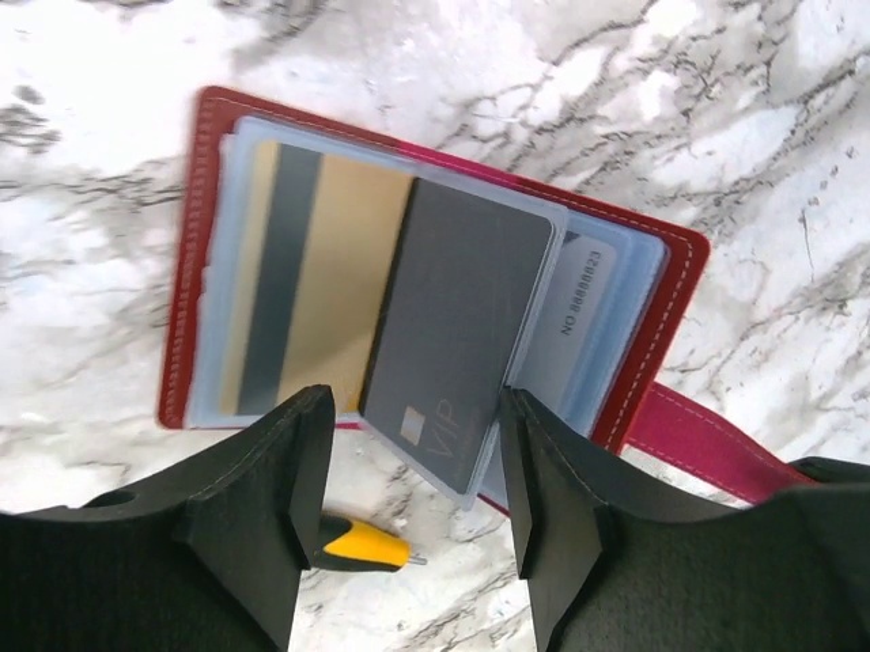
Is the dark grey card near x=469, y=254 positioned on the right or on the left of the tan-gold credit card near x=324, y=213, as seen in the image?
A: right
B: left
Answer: A
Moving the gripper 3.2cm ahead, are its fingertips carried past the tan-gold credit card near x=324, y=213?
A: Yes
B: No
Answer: B
